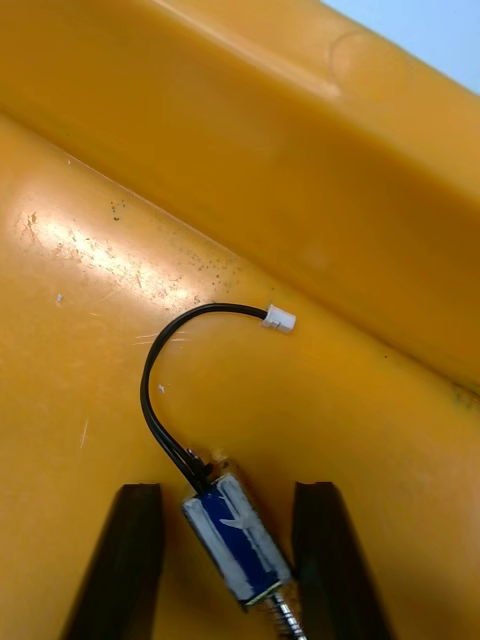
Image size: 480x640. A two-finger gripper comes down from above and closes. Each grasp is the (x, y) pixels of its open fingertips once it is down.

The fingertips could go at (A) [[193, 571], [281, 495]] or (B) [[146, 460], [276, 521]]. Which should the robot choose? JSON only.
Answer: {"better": "A", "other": "finger_hits_object"}

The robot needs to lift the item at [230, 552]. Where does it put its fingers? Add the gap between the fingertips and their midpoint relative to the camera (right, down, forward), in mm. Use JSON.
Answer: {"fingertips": [[149, 534], [271, 449]], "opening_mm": 38, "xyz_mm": [-5, 48, 104]}

